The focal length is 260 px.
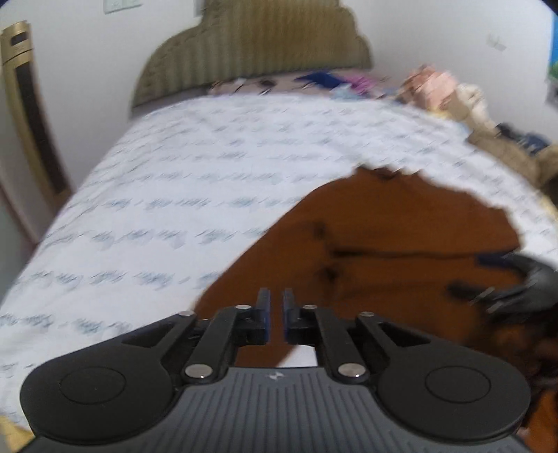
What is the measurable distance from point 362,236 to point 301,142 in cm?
30.0

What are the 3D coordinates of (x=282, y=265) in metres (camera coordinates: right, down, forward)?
(0.008, 0.038, 0.302)

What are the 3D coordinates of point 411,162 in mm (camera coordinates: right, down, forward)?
(310, -160, 526)

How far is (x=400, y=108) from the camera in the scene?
771mm

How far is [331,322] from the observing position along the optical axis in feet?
0.29

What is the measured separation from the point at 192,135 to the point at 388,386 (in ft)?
1.92

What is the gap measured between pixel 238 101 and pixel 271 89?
0.49 meters

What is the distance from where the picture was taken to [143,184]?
0.39 metres

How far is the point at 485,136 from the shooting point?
0.59 m

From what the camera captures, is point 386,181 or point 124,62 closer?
point 386,181

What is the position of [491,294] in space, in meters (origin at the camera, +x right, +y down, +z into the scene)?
(0.194, 0.056, 0.170)

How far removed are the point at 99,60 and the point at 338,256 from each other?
118.2 centimetres

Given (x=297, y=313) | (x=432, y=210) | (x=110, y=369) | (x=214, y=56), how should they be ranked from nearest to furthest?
(x=110, y=369) → (x=297, y=313) → (x=432, y=210) → (x=214, y=56)

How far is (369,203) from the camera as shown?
0.40 meters

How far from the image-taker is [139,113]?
1.01 meters

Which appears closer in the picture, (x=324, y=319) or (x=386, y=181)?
(x=324, y=319)

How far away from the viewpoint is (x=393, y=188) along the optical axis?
0.43m

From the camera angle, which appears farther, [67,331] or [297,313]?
[67,331]

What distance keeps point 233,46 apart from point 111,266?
4.258ft

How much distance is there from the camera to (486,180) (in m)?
0.48

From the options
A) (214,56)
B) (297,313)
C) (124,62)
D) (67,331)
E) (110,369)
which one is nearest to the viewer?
(110,369)

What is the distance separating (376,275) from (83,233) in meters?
0.40

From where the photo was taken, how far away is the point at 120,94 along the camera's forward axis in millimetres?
891
